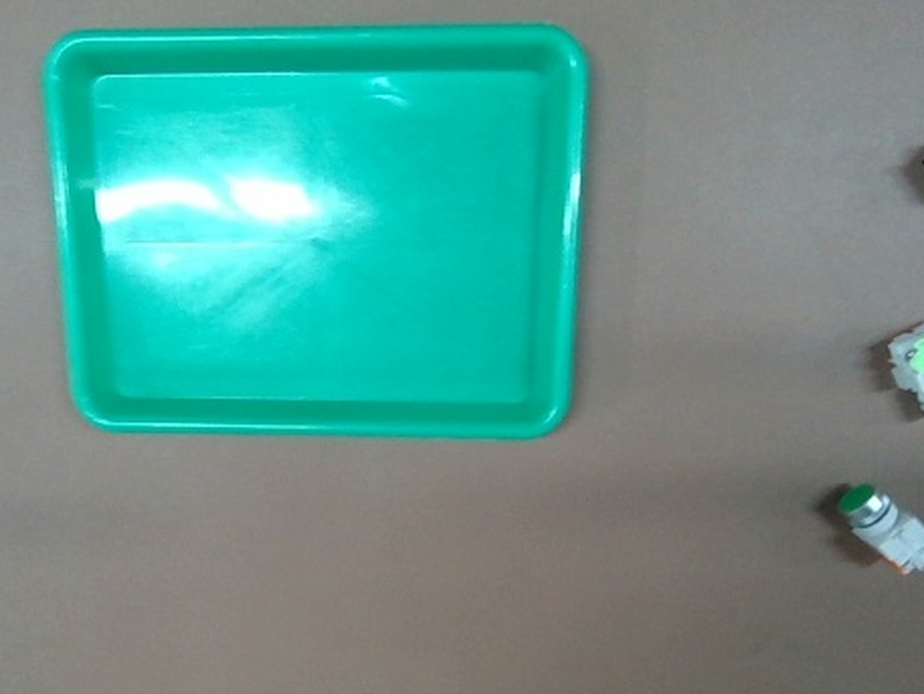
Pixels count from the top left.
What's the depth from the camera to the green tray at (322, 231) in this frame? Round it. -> roughly 52 centimetres
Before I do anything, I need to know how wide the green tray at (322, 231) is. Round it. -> roughly 34 centimetres
